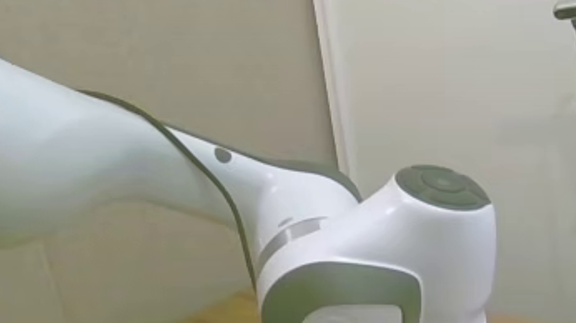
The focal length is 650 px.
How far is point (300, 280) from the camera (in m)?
0.426
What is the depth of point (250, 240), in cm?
52.8
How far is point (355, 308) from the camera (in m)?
0.431
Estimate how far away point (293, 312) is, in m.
0.428
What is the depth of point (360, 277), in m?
0.430
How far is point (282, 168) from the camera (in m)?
0.532
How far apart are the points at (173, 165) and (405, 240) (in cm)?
18.1
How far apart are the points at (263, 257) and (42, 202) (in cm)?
15.1
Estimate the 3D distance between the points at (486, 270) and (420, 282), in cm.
5.2
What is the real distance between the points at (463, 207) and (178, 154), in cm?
21.1
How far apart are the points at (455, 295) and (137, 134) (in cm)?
24.5
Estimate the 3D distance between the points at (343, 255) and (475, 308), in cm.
11.0
